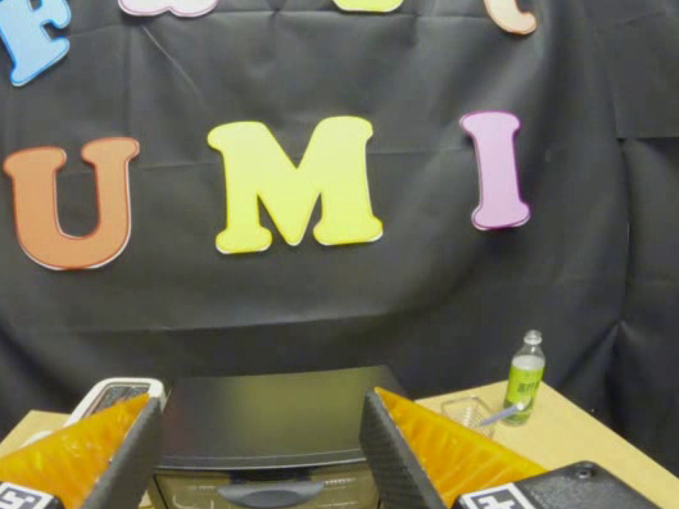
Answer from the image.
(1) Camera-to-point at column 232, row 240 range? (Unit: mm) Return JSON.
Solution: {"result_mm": 793}
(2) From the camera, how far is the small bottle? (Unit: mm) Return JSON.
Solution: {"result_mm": 638}
